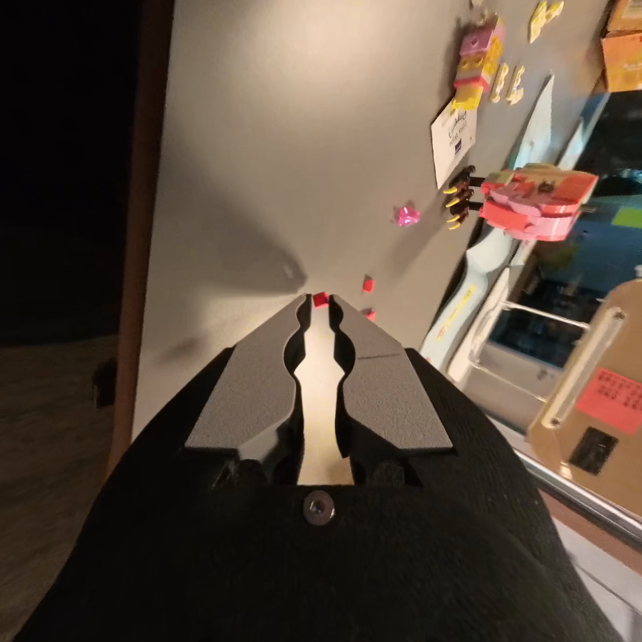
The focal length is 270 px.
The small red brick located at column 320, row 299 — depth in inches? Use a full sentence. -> The small red brick located at column 320, row 299 appears at a camera distance of 5.9 inches.
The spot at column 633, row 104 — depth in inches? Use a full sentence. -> The spot at column 633, row 104 appears at a camera distance of 115.1 inches.
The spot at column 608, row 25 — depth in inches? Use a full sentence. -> The spot at column 608, row 25 appears at a camera distance of 12.7 inches.
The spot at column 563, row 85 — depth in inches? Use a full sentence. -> The spot at column 563, row 85 appears at a camera distance of 12.7 inches.
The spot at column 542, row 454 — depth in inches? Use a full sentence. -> The spot at column 542, row 454 appears at a camera distance of 17.9 inches.
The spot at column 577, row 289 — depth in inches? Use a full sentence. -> The spot at column 577, row 289 appears at a camera distance of 152.3 inches.
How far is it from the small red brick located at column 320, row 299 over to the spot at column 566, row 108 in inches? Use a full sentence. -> Measured in 3D, the distance from the small red brick located at column 320, row 299 to the spot at column 566, row 108 is 19.1 inches.
